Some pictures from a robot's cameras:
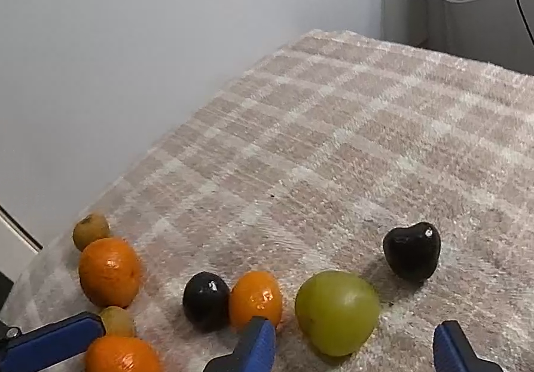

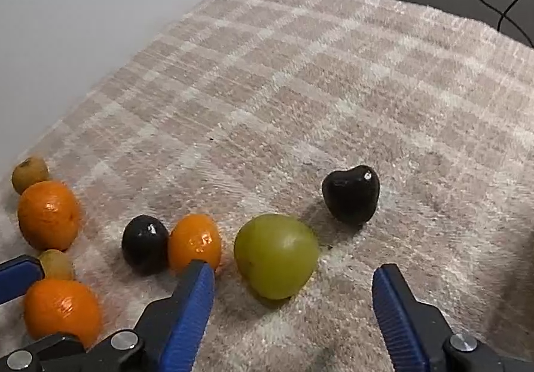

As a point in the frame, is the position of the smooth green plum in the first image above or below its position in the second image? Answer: below
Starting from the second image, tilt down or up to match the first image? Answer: up
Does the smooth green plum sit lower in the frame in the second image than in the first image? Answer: no
